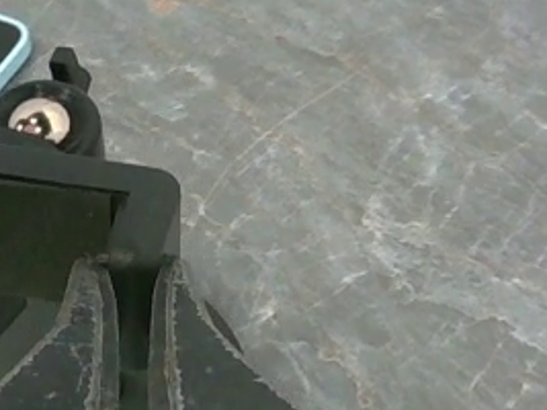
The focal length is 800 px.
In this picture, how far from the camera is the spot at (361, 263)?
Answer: It's about 358 mm away.
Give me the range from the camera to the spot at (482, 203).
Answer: Around 379 mm.
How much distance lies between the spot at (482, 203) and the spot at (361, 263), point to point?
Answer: Roughly 65 mm in a straight line.
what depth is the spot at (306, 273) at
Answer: Looks like 353 mm.
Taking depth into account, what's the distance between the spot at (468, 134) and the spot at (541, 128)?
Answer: It comes to 36 mm.
